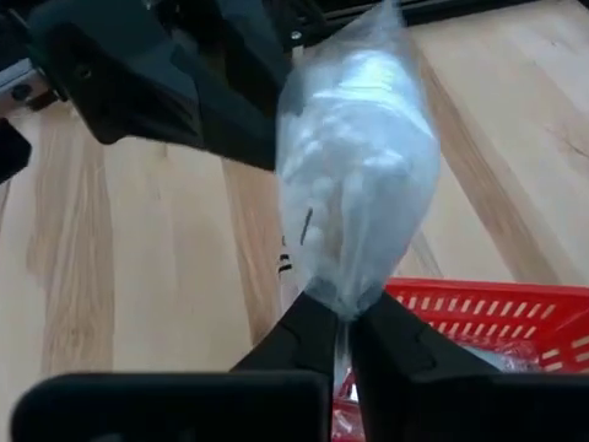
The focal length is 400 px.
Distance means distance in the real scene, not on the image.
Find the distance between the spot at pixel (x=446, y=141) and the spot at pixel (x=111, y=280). 280 mm
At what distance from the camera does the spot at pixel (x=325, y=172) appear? 88 mm
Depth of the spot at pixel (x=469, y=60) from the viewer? 380 mm
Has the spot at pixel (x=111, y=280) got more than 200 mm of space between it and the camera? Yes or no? Yes
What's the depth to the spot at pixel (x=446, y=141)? 326 mm
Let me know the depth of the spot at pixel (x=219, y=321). 259 mm
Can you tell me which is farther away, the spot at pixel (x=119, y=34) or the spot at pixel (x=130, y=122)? The spot at pixel (x=130, y=122)
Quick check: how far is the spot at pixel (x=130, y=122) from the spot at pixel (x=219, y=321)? 152 mm
